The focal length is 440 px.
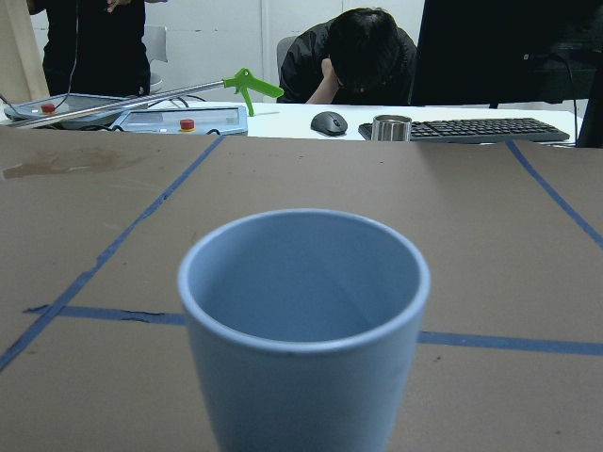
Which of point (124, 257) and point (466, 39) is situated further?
point (466, 39)

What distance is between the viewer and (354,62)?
1221 millimetres

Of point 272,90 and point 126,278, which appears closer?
point 126,278

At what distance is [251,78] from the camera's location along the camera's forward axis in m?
1.126

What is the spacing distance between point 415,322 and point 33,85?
4.921 ft

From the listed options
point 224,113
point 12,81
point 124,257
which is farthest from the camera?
point 12,81

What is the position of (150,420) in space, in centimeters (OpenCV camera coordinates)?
(-7.4, 9.5, 21.2)

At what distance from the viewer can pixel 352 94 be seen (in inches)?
53.03

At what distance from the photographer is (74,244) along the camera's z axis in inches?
14.23

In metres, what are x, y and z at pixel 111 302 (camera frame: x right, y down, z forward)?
(-0.128, 0.053, 0.293)

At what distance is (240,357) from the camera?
113 millimetres

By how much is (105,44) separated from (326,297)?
173.5 cm

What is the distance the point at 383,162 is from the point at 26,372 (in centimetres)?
42.7

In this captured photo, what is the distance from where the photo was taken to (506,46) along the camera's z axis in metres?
0.642

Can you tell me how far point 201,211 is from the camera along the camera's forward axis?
41.9 cm

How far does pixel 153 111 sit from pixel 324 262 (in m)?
1.025

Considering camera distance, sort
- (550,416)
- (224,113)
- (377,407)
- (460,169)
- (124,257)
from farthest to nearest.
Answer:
(224,113)
(460,169)
(124,257)
(550,416)
(377,407)

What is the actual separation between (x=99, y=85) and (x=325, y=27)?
2.852 feet

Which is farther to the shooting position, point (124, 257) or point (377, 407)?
point (124, 257)

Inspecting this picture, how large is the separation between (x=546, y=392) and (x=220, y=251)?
0.191 m

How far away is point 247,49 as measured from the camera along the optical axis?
7.932 ft

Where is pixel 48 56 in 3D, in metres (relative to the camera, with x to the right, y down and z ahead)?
(-0.888, -0.587, 1.518)

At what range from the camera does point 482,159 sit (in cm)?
55.6
